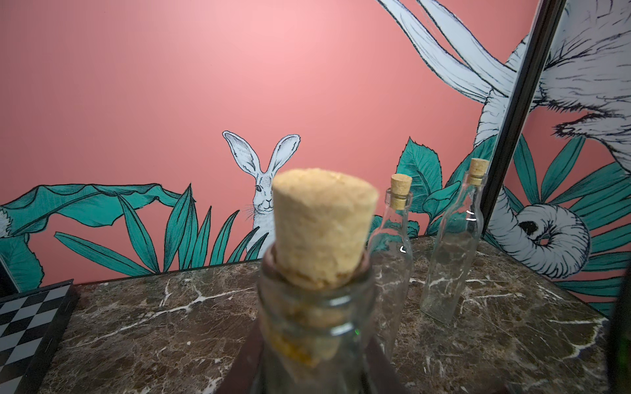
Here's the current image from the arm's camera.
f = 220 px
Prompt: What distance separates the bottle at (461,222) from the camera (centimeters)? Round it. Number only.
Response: 34

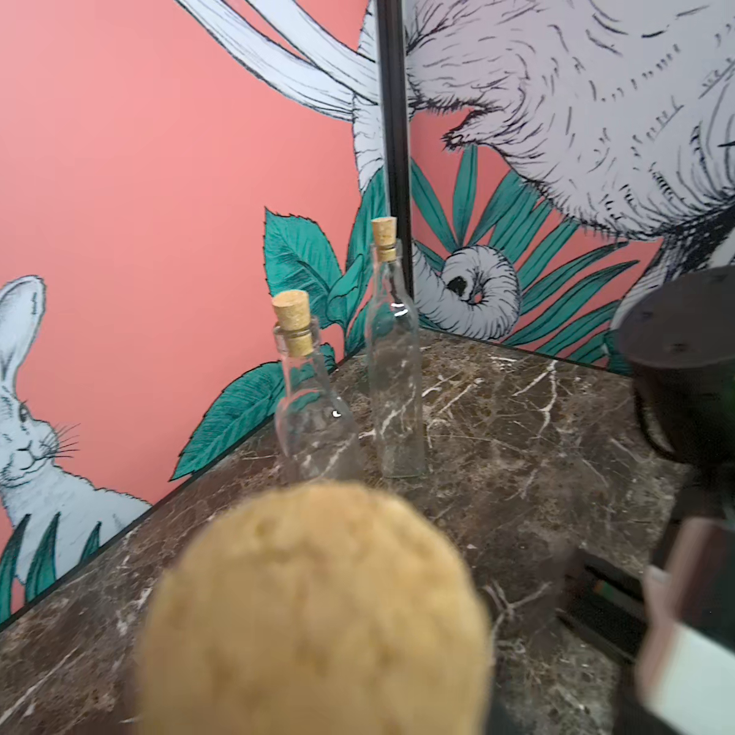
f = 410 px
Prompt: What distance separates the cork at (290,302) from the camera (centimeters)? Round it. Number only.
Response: 25

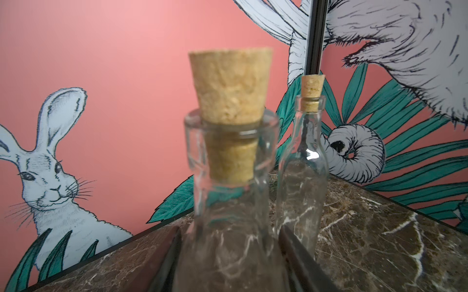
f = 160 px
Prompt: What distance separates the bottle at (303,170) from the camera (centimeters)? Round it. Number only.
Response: 18

